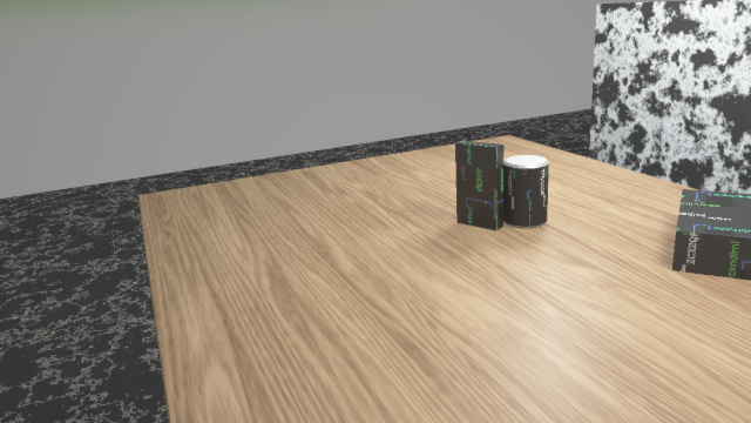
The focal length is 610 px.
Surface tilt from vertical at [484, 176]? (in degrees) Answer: 0°.
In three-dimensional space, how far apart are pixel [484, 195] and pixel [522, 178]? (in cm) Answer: 6.9cm.
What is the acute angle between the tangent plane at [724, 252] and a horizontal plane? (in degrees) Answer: 90°.
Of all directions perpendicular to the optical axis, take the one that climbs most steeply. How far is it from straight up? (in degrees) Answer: 19°.
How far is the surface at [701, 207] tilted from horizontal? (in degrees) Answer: 0°.
